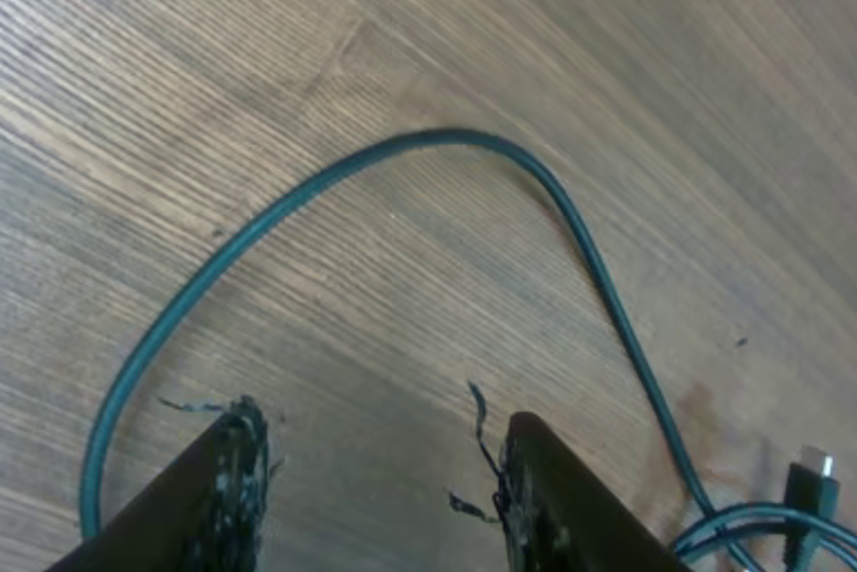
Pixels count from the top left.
How far away does the black plug located at (809, 492) sit from the point where this was shot, in m?
0.338 meters
What translation, sideways and vertical only, points the jaws at the black plug located at (809, 492), in m?
0.197 meters right / 0.204 meters down
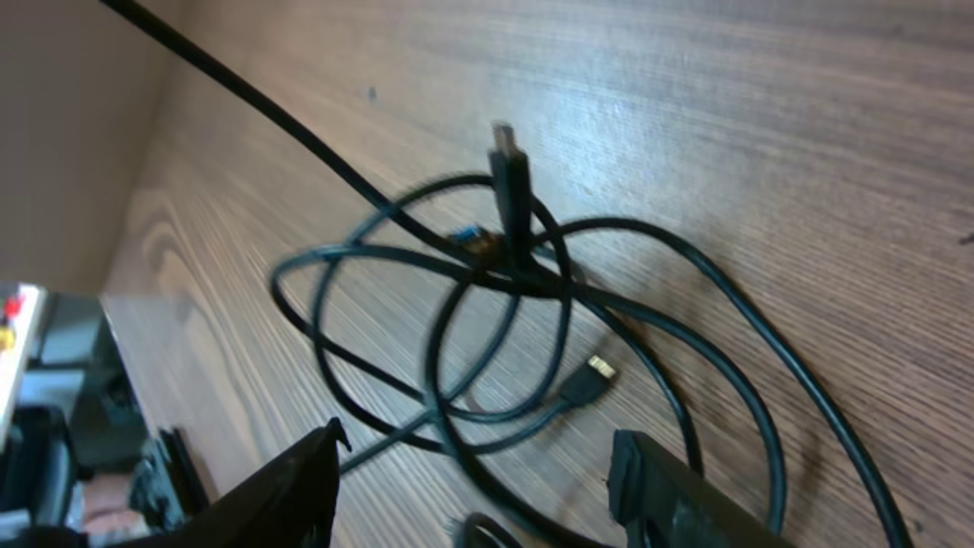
How far away does the black plug located at (586, 382) sit from the point where this was shot, in m?
0.234 meters
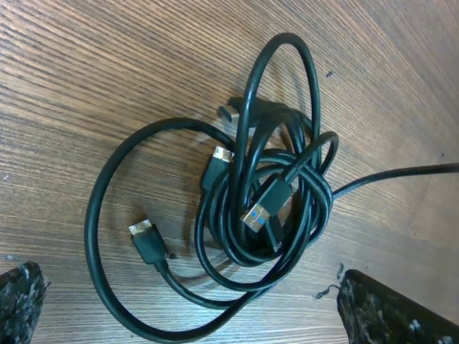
How far away does the plug located at (147, 239) sit from the point where this was shot, in m?
0.170 meters
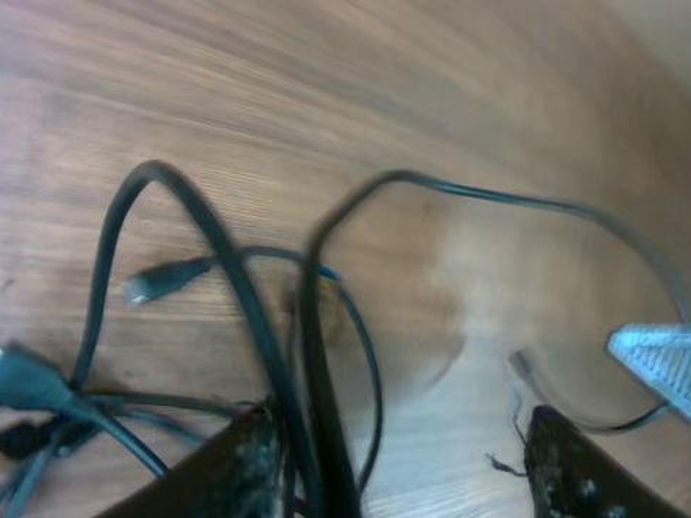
How far away does the small plug located at (161, 279) sit from the point where this was shot, in m?
0.244 meters
